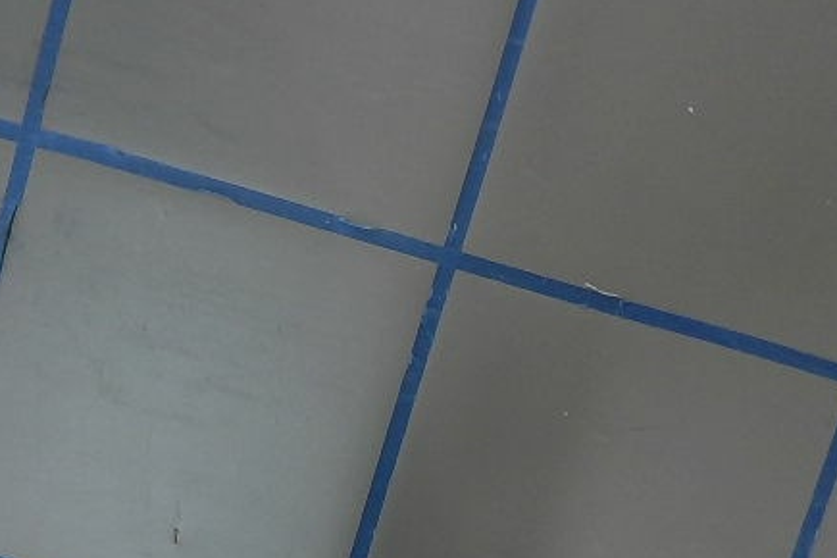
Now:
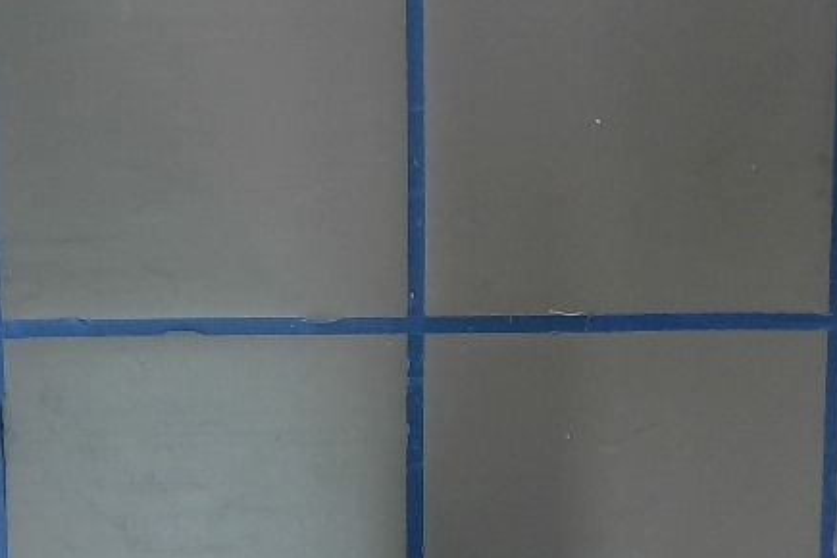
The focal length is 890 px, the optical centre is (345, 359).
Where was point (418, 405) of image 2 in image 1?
[428, 337]
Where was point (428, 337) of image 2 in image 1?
[457, 273]
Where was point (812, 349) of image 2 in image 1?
[831, 400]
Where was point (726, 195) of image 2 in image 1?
[793, 221]
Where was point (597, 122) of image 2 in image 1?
[689, 110]
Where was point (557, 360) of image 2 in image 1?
[577, 335]
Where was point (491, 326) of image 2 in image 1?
[524, 281]
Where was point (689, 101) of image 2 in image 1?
[786, 117]
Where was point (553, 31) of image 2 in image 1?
[674, 6]
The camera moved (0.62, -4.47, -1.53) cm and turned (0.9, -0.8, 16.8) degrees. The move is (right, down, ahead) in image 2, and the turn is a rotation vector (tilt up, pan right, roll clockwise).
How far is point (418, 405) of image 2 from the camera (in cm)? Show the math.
Match in image 1: (428, 337)
Lens distortion: small
Corrected for the turn = (428, 337) rotated by (-0.9, 0.8, -16.8) degrees = (432, 326)
Parallax in y = 326 - 405 = -79 px
Pixels from centre = 326 - 359 = -33 px
Depth = (focal length * move down - pixels from centre * move ahead) / parallax = (890 * (-4.47) - (-33) * (-1.53)) / (-79) = (-3978.3 - 50.49) / (-79) = -4028.79 / (-79) = 51.0 cm
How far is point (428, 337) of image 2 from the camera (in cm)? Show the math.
Match in image 1: (457, 273)
Lens distortion: small
Corrected for the turn = (457, 273) rotated by (-0.9, 0.8, -16.8) degrees = (442, 256)
Parallax in y = 256 - 337 = -81 px
Pixels from centre = 256 - 359 = -103 px
Depth = (focal length * move down - pixels from centre * move ahead) / parallax = (890 * (-4.47) - (-103) * (-1.53)) / (-81) = (-3978.3 - 157.59) / (-81) = -4135.89 / (-81) = 51.1 cm
